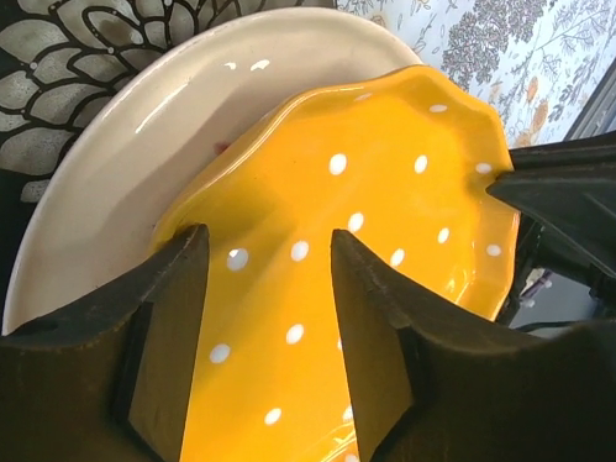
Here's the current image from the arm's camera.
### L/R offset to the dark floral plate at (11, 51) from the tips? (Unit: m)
0.070 meters left

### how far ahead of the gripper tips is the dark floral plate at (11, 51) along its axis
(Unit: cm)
2.8 centimeters

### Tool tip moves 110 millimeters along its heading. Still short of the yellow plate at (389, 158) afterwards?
No

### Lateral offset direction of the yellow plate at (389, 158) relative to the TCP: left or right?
Right

